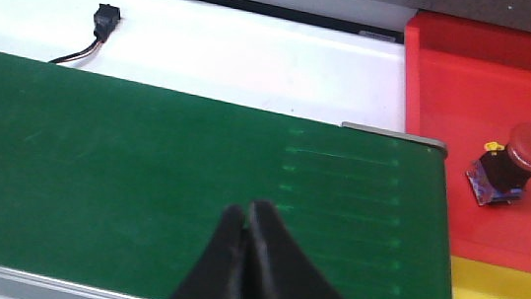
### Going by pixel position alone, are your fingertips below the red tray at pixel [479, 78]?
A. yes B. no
A

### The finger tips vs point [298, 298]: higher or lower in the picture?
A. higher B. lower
A

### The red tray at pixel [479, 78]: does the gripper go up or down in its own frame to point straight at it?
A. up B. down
B

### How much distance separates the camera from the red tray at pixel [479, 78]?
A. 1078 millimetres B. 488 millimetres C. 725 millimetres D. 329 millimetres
B

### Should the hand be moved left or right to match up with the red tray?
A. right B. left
A

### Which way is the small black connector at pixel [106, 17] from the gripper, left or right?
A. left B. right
A

